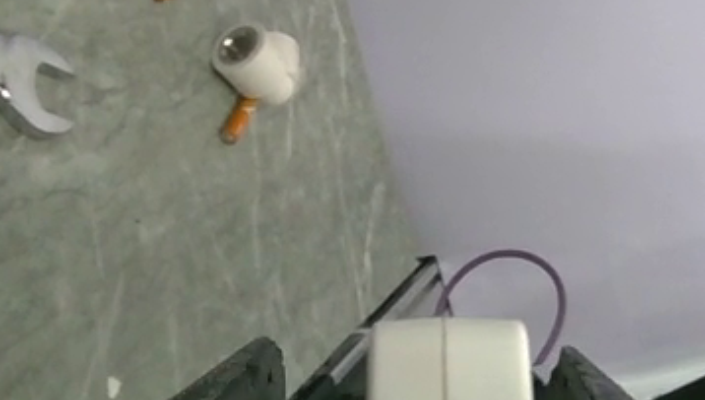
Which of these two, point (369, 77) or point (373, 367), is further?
point (369, 77)

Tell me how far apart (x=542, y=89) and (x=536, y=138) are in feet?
0.145

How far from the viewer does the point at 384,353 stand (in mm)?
104

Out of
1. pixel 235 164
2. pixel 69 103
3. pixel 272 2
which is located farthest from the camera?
pixel 272 2

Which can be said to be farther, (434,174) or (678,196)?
(434,174)

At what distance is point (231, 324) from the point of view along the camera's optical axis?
0.494 m

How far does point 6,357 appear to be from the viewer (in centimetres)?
34.8

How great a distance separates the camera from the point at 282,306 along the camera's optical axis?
0.550 m

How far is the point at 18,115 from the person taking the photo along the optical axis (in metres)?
0.374

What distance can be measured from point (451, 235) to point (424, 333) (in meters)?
0.711

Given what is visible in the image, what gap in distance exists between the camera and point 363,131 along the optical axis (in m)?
0.739

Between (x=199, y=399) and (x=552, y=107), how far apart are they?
67.3 centimetres

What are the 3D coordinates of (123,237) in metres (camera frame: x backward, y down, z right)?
(-0.427, 0.019, -0.109)

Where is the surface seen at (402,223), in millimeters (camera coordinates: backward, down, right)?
(-782, 22, 48)

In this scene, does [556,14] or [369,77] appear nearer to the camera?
[556,14]

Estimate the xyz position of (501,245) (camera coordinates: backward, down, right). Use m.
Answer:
(-0.795, 0.043, 0.142)

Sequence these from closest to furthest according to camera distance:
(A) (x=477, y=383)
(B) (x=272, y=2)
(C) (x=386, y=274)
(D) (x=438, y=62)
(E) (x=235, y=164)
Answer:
(A) (x=477, y=383) → (E) (x=235, y=164) → (B) (x=272, y=2) → (C) (x=386, y=274) → (D) (x=438, y=62)

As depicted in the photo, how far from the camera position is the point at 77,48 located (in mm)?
427

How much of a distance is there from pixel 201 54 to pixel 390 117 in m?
0.302

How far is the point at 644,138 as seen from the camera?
2.376 feet

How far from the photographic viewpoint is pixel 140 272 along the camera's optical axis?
1.420 ft

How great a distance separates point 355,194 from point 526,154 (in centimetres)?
17.5

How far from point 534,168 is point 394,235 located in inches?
5.58
